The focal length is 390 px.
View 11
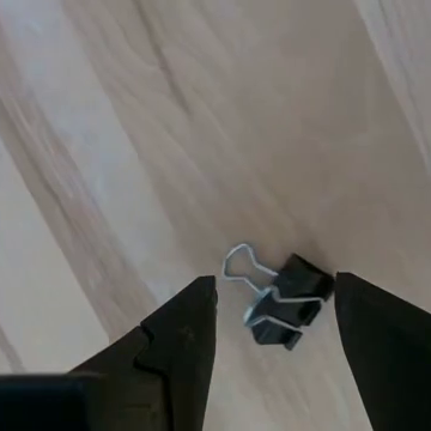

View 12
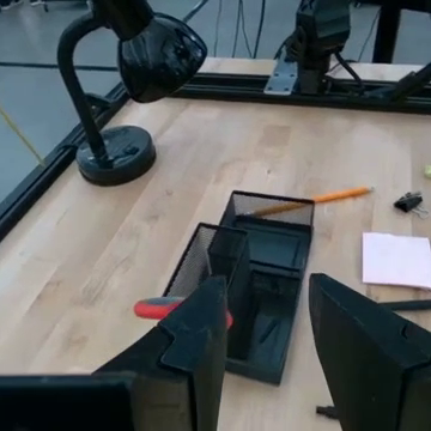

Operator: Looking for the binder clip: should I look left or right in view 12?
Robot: right
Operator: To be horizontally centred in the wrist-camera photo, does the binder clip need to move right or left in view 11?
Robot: left
